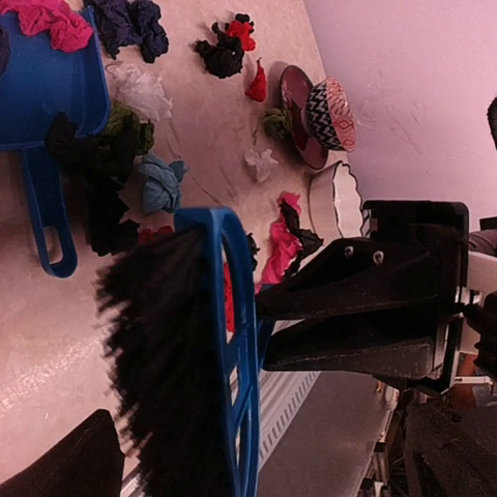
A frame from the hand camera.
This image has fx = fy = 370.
**Question:** Which side of the dustpan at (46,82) do I put my fingers on to slide it farther from the gripper, left or right, in the camera view?
(A) right (B) left
**Answer:** A

**Question:** As the wrist camera sees it, which direction, left or right, takes the gripper away from contact with the dustpan?
(A) right (B) left
**Answer:** A

